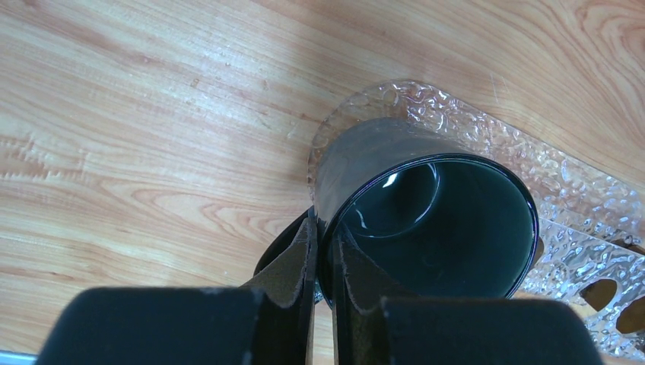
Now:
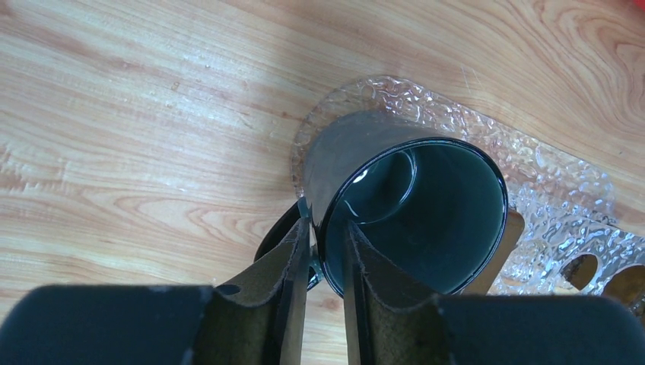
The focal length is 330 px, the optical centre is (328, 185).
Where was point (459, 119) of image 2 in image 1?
[483, 128]
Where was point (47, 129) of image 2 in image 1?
[69, 120]
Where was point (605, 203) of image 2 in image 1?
[631, 221]
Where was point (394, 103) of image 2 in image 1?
[417, 109]
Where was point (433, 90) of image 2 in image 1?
[459, 97]
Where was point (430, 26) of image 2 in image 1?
[461, 31]
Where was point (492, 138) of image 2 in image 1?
[516, 149]
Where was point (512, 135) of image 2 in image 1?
[538, 147]
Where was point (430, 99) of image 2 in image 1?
[454, 107]
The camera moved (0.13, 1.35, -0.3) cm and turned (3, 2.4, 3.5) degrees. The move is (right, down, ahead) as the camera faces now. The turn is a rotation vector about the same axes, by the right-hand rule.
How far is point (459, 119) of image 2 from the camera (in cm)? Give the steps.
Match in image 1: (483, 128)
Lens distortion: small
Without the rotation = (483, 128) rotated by (-3, -2.4, -3.5) degrees = (462, 138)
Shift in y = 138 - 119 = 19 px
Pixels from centre = 138 - 185 = -47 px
Depth = (focal length × move down - pixels from centre × move ahead) / shift = (330 × 1.35 - (-47) × (-0.3)) / 19 = (445.5 - 14.1) / 19 = 431.4 / 19 = 22.7 cm
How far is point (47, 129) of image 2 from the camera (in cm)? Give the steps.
Match in image 1: (69, 120)
Lens distortion: small
Without the rotation = (69, 120) rotated by (-3, -2.4, -3.5) degrees = (45, 153)
Shift in y = 153 - 129 = 24 px
Pixels from centre = 153 - 185 = -32 px
Depth = (focal length × move down - pixels from centre × move ahead) / shift = (330 × 1.35 - (-32) × (-0.3)) / 24 = (445.5 - 9.6) / 24 = 435.9 / 24 = 18.2 cm
